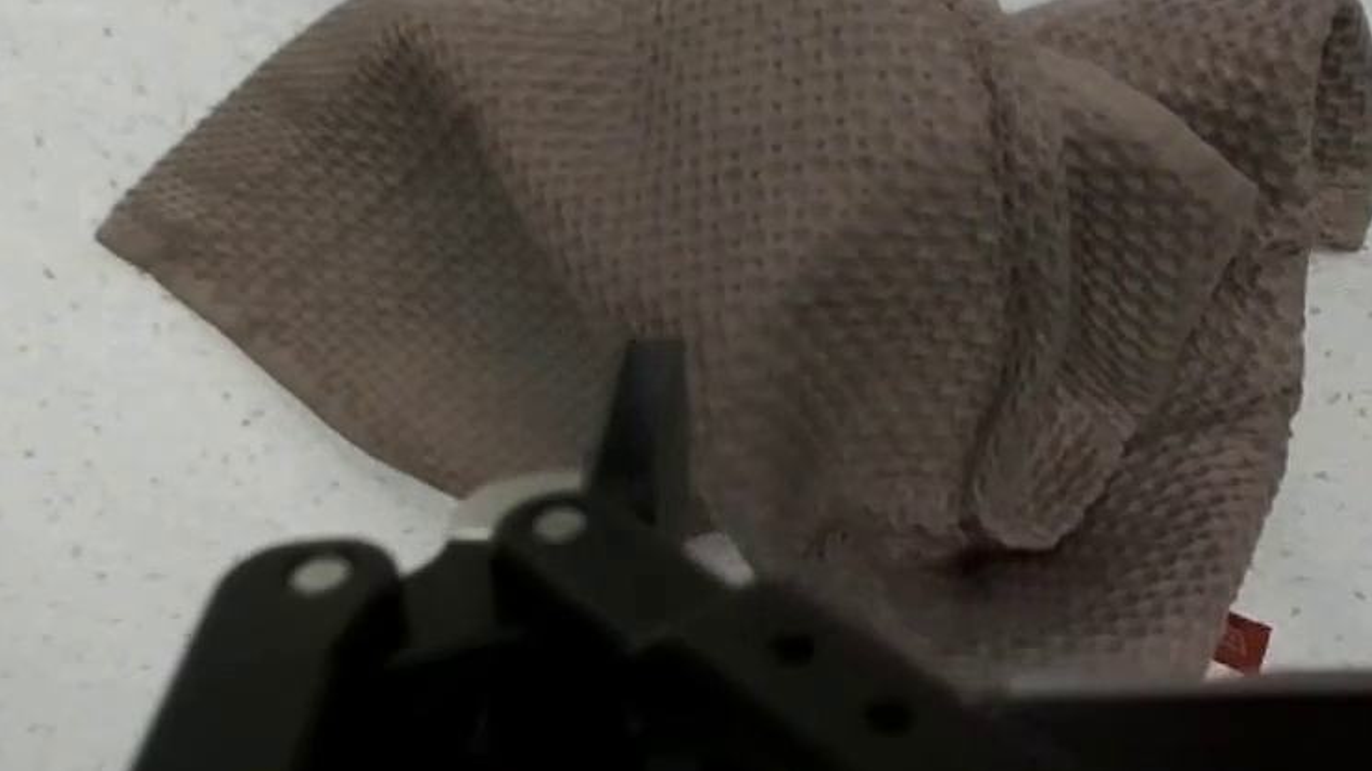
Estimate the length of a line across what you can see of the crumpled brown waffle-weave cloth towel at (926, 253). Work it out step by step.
Physical size ≈ 22.3 cm
Endpoints: (298, 33), (1303, 385)
Size in the image = √((1303 − 298)² + (385 − 33)²) = 1065 px
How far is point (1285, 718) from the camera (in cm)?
9.4
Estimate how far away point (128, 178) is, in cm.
31.4
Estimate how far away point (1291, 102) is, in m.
0.256
